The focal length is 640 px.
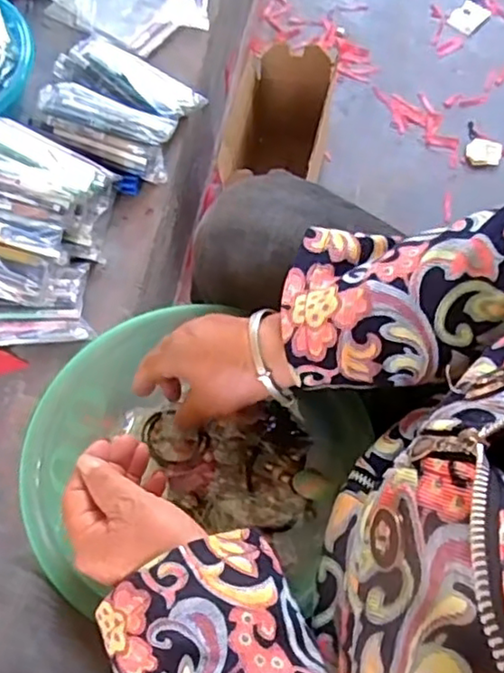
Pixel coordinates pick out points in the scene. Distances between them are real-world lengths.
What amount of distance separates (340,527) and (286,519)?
3.32 inches

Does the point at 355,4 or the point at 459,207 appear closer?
the point at 459,207

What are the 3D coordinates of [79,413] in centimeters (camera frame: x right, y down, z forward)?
(-13.1, 6.0, 48.1)

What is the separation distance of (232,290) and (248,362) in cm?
9.1

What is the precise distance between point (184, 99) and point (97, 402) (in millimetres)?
482

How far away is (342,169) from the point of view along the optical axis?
1.03 metres

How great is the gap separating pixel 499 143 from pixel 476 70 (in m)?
0.15

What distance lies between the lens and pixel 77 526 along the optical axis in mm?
370

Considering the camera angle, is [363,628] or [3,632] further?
[3,632]

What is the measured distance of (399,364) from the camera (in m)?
0.39

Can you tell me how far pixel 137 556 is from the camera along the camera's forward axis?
34.0 cm

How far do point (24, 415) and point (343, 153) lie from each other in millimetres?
653

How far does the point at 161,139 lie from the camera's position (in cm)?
77.3

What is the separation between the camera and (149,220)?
78.2cm

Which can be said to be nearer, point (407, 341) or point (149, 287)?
point (407, 341)

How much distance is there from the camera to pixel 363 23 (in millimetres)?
1166

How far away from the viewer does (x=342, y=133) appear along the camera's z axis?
3.492ft

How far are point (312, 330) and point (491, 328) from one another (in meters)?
0.10

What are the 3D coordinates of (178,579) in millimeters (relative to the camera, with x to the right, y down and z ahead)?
(-39, 129, 331)

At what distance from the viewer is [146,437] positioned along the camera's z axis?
48.7 cm

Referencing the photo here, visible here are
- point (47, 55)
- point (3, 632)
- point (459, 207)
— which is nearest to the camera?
point (3, 632)

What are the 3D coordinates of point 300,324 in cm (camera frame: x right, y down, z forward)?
(2.9, -0.7, 38.8)

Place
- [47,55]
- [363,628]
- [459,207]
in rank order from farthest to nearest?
[459,207] → [47,55] → [363,628]
